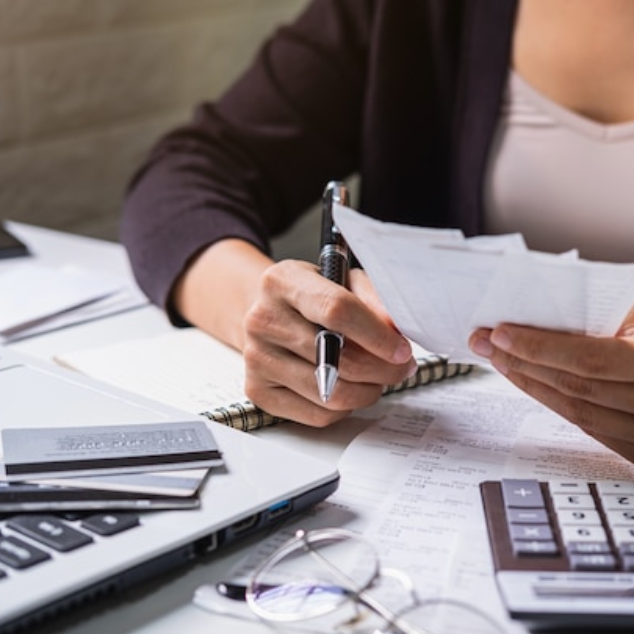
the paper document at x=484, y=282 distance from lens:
80.6 cm.
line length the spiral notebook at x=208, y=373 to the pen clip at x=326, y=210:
11.1 cm.
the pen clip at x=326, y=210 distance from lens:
99.1 cm.
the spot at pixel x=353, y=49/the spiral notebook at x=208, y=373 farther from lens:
The spot at pixel x=353, y=49.
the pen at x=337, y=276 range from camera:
94.7 cm.
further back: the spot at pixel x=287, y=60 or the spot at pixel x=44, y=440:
The spot at pixel x=287, y=60.
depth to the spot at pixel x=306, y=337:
91.4 cm.
